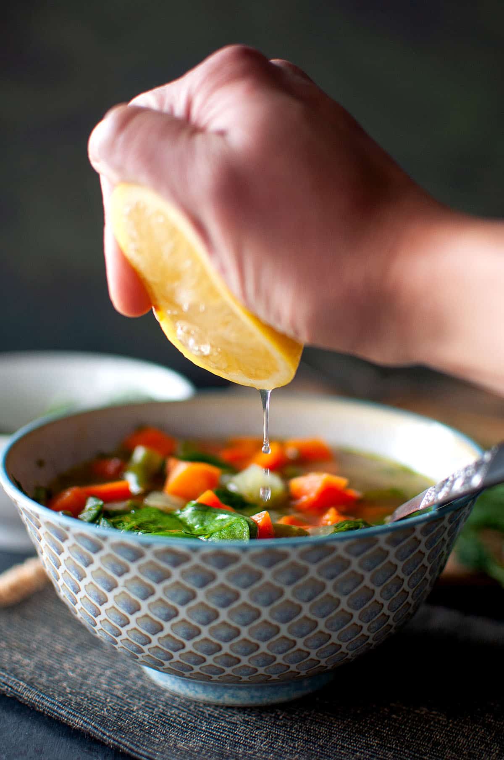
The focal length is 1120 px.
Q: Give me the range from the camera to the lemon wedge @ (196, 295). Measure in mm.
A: 326
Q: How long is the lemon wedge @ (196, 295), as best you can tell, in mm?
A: 74
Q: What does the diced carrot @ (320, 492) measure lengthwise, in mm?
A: 24
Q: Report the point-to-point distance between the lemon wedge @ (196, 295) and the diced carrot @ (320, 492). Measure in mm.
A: 102
